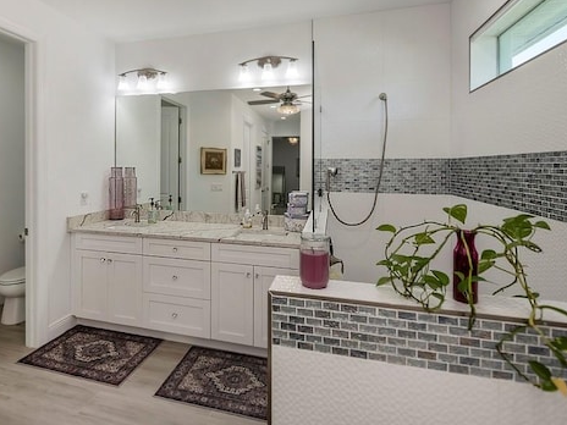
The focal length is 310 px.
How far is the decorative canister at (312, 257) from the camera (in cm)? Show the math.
Endpoints: (313, 232), (313, 289)
Real span ≈ 18.2 cm
Span in the image = 289 - 232 = 57 px
Distance = focal length * real span / span in the image = 310 * 18.2 / 57 = 99.0 cm
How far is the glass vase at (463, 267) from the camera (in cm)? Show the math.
Endpoints: (466, 230), (466, 303)
Real span ≈ 20.6 cm
Span in the image = 303 - 230 = 73 px
Distance = focal length * real span / span in the image = 310 * 20.6 / 73 = 87.5 cm
